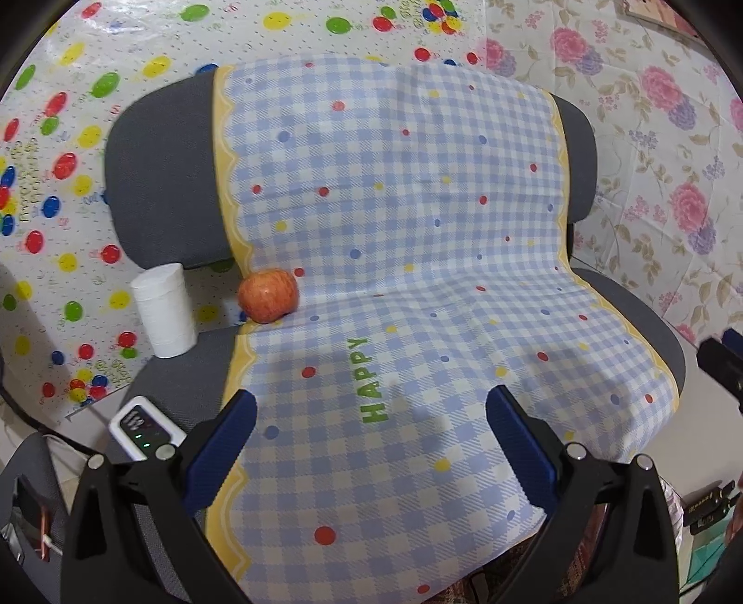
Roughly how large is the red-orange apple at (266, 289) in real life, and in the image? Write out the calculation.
Physical size ≈ 6.8 cm
Opposite edges: (261, 270), (276, 320)
Apparent size = √((276 − 261)² + (320 − 270)²) = 52 px
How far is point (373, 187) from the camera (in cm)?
34.6
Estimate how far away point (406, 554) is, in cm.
14.9
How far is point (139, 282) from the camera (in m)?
0.267
